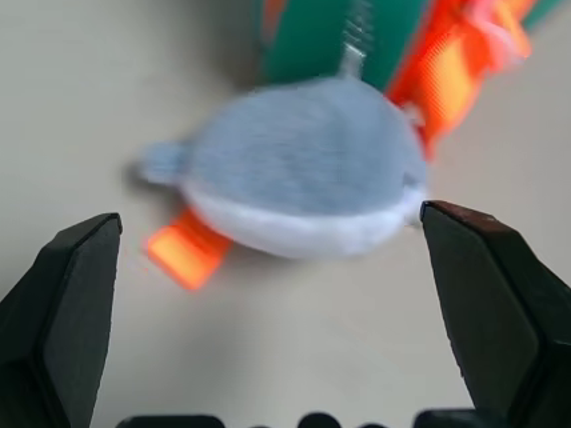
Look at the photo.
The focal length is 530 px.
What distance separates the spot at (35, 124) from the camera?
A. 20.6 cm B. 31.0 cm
A
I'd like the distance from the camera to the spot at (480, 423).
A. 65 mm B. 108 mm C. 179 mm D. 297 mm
A
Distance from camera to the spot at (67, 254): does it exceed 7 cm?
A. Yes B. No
A
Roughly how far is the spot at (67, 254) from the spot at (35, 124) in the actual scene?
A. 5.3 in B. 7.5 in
A
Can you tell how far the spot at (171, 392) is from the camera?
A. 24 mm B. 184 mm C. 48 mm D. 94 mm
B
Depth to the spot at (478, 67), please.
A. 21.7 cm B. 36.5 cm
A
